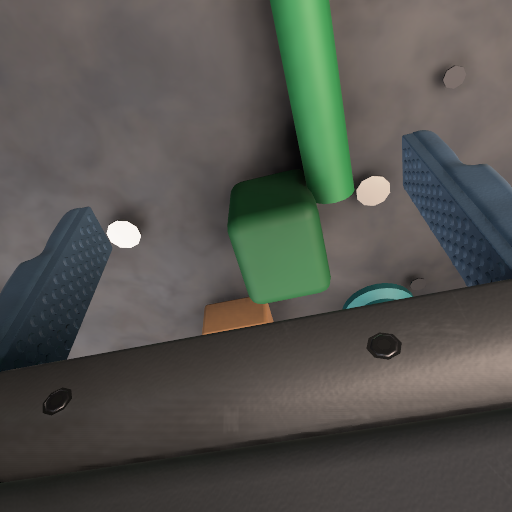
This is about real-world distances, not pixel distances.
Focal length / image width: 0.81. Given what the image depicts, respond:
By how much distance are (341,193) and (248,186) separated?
0.187 ft

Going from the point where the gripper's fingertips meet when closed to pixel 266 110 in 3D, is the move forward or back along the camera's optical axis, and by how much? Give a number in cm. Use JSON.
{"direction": "forward", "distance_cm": 8.9}

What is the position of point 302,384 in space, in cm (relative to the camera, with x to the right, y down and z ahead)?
(0.6, 1.8, 5.7)

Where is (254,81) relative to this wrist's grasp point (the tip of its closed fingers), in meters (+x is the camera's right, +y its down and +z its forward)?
(0.003, -0.074, 0.079)

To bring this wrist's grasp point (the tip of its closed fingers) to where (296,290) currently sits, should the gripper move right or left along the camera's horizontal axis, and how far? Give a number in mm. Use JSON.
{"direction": "right", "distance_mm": 27}

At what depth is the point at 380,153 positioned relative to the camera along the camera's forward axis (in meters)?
0.258

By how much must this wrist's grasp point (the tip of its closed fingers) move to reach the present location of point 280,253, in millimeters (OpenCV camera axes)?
(17, 20, 75)

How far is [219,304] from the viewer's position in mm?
327

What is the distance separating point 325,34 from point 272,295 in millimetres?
135

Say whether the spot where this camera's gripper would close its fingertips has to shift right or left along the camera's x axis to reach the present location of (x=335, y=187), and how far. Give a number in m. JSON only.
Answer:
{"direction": "right", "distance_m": 0.046}

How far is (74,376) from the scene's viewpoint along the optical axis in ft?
0.224

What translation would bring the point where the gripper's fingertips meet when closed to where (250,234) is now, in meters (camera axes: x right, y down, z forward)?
(0.001, 0.010, 0.068)

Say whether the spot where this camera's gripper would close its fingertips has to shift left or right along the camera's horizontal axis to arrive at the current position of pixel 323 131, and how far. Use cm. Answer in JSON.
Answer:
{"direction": "right", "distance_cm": 3.7}

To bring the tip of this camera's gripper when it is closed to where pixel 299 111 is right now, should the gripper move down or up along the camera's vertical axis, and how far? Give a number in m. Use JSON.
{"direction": "up", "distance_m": 0.049}

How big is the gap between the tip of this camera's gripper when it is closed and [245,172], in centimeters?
11.7

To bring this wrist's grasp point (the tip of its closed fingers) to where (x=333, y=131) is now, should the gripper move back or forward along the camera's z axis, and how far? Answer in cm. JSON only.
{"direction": "forward", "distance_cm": 5.7}

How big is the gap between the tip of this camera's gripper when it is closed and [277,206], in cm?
7.0

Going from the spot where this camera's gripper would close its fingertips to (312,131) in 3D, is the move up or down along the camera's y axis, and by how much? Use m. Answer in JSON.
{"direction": "up", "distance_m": 0.040}

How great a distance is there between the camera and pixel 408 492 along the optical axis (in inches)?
1.71
